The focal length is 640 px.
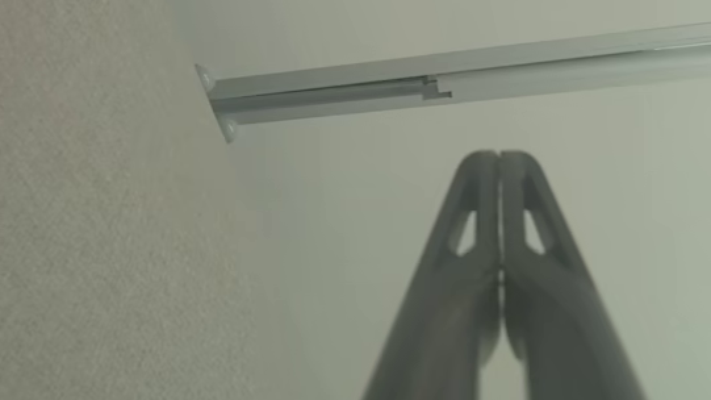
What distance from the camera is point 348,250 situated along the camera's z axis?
3.031ft

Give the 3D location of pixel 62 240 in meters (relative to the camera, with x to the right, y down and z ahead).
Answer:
(-0.105, 0.014, 0.269)

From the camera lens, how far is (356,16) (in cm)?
67.9

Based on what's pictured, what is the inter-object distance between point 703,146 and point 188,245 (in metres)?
0.65

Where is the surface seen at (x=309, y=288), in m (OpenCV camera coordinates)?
(-0.062, 0.125, 0.978)

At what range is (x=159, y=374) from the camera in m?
0.33

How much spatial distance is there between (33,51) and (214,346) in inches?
7.34

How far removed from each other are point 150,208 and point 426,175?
524mm

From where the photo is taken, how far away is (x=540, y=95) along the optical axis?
0.74 metres

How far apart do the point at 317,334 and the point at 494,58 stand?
1.737 ft

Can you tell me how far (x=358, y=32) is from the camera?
69.3 centimetres

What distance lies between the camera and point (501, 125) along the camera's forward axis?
2.527ft

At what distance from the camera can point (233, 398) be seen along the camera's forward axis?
404mm

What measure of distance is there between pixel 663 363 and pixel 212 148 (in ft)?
2.94

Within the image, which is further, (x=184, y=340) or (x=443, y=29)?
(x=443, y=29)

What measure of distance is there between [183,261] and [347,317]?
0.68 meters

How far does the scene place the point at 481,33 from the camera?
2.264 ft

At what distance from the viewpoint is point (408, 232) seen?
0.89 m

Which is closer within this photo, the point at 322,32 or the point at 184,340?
the point at 184,340

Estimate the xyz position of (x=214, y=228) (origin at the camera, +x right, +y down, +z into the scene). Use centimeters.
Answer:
(-8.0, 1.5, 41.0)
